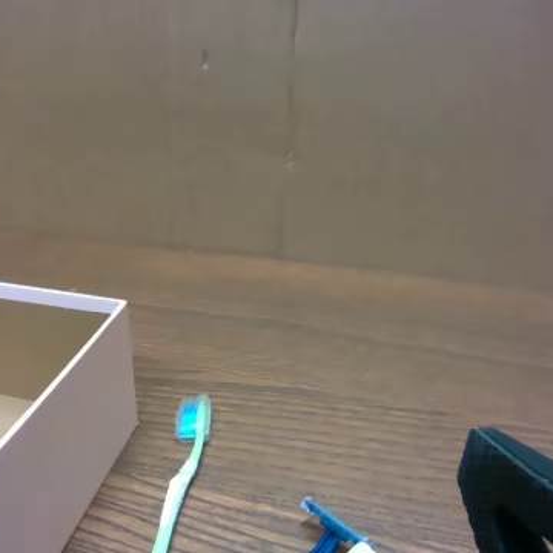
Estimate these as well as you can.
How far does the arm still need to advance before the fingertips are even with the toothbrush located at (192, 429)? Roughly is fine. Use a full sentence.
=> Ignoring sideways offset, the toothbrush located at (192, 429) is ahead of the fingertips along the gripper's axis by 21 cm.
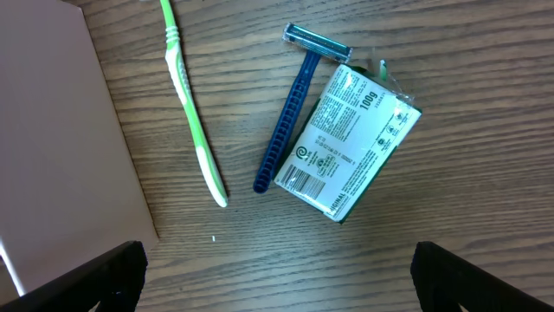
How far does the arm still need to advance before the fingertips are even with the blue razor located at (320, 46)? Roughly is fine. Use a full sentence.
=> Ignoring sideways offset, the blue razor located at (320, 46) is ahead of the fingertips along the gripper's axis by 11 cm.
